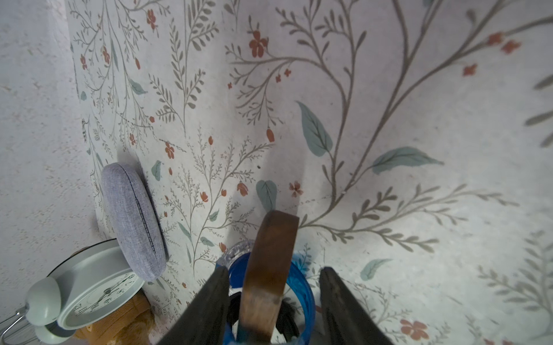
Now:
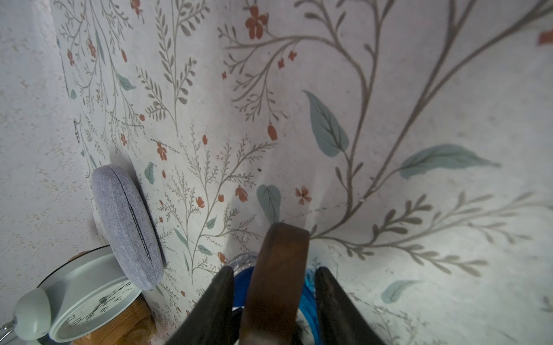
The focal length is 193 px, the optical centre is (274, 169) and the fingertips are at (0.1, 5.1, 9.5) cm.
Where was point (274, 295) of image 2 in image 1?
[270, 263]
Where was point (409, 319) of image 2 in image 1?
[383, 293]
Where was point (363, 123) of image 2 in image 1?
[343, 129]
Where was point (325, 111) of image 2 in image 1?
[313, 118]
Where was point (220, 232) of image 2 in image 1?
[222, 224]
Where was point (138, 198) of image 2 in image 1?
[144, 194]
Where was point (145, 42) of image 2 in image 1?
[158, 53]
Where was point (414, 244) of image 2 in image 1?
[384, 228]
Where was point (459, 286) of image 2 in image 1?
[419, 261]
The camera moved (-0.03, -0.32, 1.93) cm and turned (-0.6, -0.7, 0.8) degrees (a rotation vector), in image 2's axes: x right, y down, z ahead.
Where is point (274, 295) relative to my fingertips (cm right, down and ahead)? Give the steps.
Match in image 1: (270, 263)
Lens distortion: small
With the camera's turn undone = (270, 263) rotated by (0.6, 0.7, -0.8) degrees = (274, 261)
Disparity in y = 261 - 295 = -34 px
Pixels from centre = 261 - 169 = 92 px
Depth = (focal length * move down - pixels from centre * move ahead) / disparity = (193 * (-0.32) - 92 * 1.93) / (-34) = (-61.76 - 177.56) / (-34) = -239.32 / (-34) = 7.0 cm
Right of the camera: about 0.0 cm
Down from the camera: about 4.3 cm
From the fingertips = (right, down, depth) - fingertips = (0.0, 4.3, 7.0) - (0.1, 5.1, 9.5) = (-0.1, -0.8, -2.5) cm
Would closing now pinch that exact spot? maybe
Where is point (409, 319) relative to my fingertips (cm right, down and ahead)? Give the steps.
Match in image 1: (383, 293)
Lens distortion: small
With the camera's turn undone = (383, 293) rotated by (0.6, 0.7, -0.8) degrees = (387, 289)
Disparity in y = 289 - 319 = -30 px
Pixels from centre = 289 - 169 = 120 px
Depth = (focal length * move down - pixels from centre * move ahead) / disparity = (193 * (-0.32) - 120 * 1.93) / (-30) = (-61.76 - 231.6) / (-30) = -293.36 / (-30) = 9.8 cm
Right of the camera: about 6.9 cm
Down from the camera: about 7.2 cm
From the fingertips = (right, down, depth) - fingertips = (6.9, 7.2, 9.8) - (0.1, 5.1, 9.5) = (6.8, 2.1, 0.3) cm
Would closing now pinch that exact spot? no
